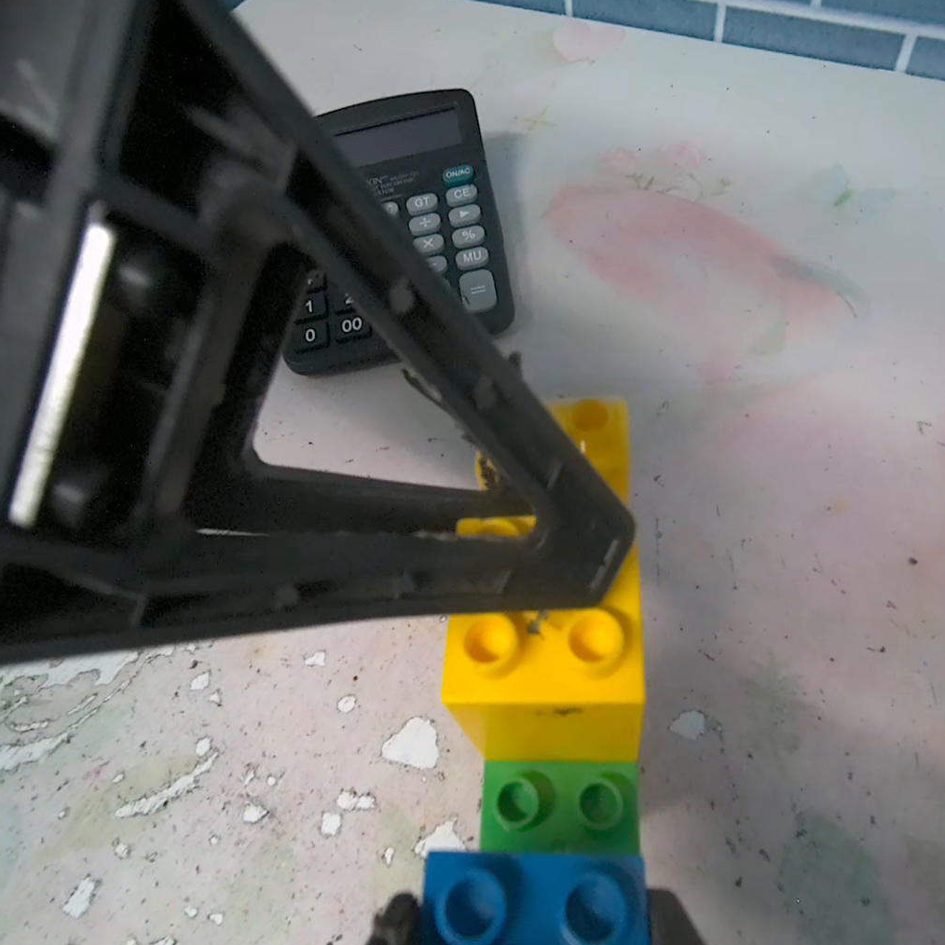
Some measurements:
Would moving the gripper 5 cm in its pointing direction leave it still before the green brick at x=554, y=805?
Answer: No.
From the gripper's perspective, how far above or below its aim is the black calculator at x=412, y=141?
Answer: Up by 12.7 cm.
How far ahead of your fingertips is the black calculator at x=412, y=141, counting only the way the gripper faces?
Answer: About 35.6 cm.
